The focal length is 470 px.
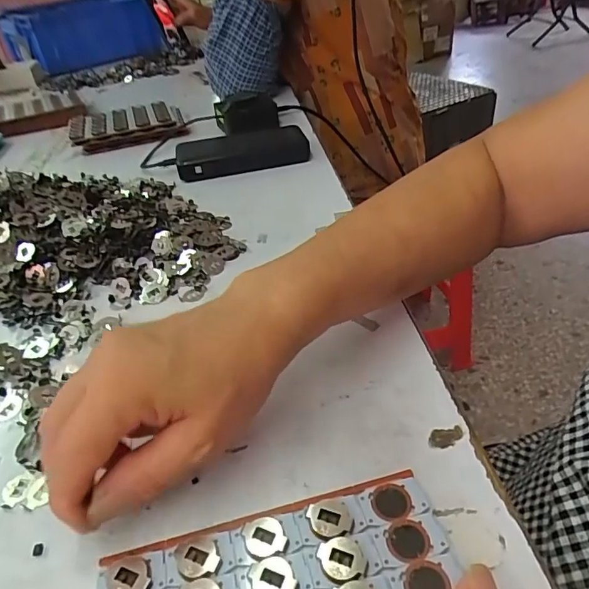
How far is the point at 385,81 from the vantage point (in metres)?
0.827

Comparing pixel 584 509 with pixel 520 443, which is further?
pixel 520 443

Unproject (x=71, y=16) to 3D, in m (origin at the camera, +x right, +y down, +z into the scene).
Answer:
(-0.482, -0.599, 1.007)

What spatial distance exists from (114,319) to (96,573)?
0.182 meters

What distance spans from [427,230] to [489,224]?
0.175ft

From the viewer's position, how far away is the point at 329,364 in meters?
0.295

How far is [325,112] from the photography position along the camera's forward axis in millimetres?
859

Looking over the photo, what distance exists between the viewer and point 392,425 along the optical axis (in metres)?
0.254

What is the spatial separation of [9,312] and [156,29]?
3.057 ft

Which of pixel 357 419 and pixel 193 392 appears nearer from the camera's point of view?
pixel 193 392

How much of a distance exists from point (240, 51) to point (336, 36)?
191mm

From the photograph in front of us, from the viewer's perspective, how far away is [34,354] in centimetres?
31.9

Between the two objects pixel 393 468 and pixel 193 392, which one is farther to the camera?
pixel 393 468

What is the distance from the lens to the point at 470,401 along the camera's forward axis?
1183mm

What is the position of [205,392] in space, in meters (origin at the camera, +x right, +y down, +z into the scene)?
(-0.037, 0.041, 0.196)

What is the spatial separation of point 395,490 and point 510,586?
5.8 cm

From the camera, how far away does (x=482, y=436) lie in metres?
1.101

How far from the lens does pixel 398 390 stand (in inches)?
10.71

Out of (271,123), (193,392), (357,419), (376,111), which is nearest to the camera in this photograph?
(193,392)

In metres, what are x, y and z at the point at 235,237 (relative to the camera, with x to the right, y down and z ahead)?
(-0.054, -0.053, 0.429)

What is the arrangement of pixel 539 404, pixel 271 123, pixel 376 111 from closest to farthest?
1. pixel 271 123
2. pixel 376 111
3. pixel 539 404

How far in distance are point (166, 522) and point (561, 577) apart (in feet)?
0.632

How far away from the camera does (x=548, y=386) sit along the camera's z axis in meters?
1.199
